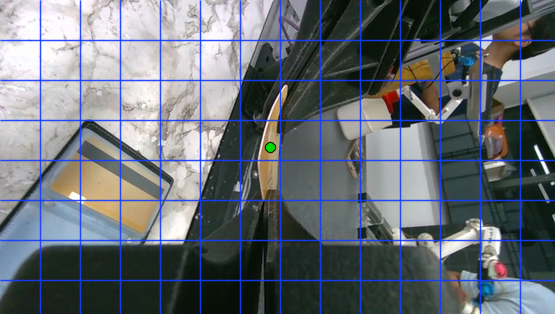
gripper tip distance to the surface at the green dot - 2.6 cm
